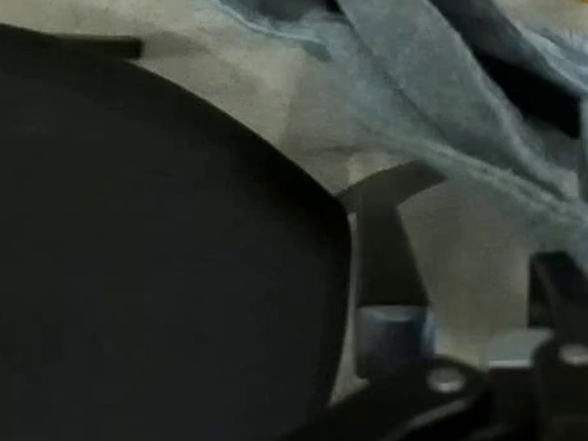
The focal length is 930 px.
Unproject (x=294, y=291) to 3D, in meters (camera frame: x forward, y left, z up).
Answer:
(0.768, -0.002, -0.058)

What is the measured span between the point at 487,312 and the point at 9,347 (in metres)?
0.519

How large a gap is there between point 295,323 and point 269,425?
89mm

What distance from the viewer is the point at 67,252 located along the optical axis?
0.786 metres

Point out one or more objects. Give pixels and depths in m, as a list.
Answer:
- backrest post [394,332]: 0.293 m

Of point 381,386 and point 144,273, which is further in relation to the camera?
point 144,273

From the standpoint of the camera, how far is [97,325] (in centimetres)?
79.1

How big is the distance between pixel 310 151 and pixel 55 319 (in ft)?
1.609

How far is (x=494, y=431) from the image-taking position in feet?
0.387

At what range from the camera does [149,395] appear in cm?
79.4

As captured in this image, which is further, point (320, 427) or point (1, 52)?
point (1, 52)

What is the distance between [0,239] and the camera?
2.597 ft

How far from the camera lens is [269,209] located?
76.6cm

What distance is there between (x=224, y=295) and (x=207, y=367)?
0.063m

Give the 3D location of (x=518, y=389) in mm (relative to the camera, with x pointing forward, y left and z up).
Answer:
(124, -31, -23)

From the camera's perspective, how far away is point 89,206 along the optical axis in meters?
0.778

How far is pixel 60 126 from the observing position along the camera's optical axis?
2.534 feet
